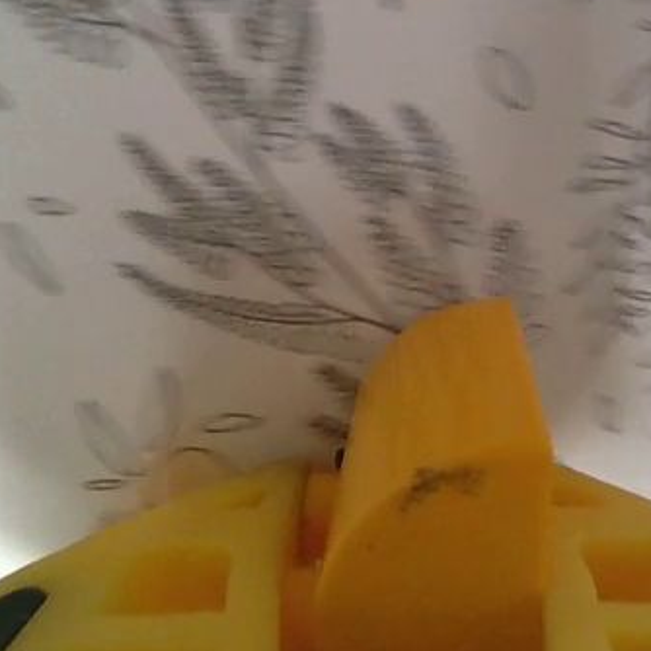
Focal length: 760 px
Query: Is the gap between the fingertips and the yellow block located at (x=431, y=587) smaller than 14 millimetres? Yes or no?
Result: No.
